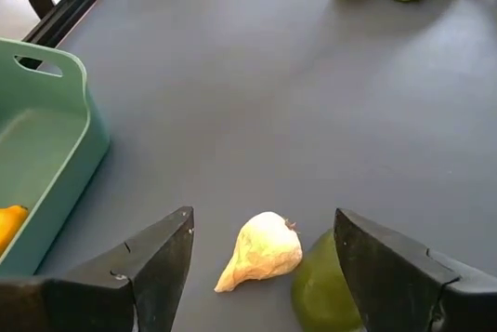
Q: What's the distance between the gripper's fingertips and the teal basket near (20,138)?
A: approx 28.0 cm
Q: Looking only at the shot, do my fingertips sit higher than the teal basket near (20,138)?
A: no
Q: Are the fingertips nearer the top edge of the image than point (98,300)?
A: yes
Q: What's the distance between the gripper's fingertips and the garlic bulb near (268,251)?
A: approx 8.9 cm
